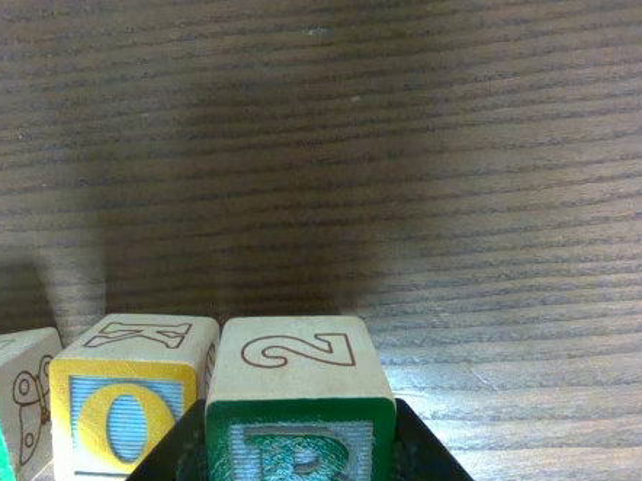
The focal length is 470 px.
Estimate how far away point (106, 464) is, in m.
0.10
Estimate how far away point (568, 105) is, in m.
0.11
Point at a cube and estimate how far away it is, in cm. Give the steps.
Position in the image: (131, 371)
Edges: (53, 403), (192, 403)
Size in the image = 192 - 53 = 139 px
True size ≈ 2.8 cm
Depth = focal length · true size / size in the image = 470 · 2.8 / 139 = 9.5 cm
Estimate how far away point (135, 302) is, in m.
0.12
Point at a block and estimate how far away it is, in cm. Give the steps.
Position in the image: (298, 398)
Edges: (205, 419), (394, 419)
Size in the image = 394 - 205 = 189 px
True size ≈ 3.0 cm
Depth = focal length · true size / size in the image = 470 · 3.0 / 189 = 7.5 cm
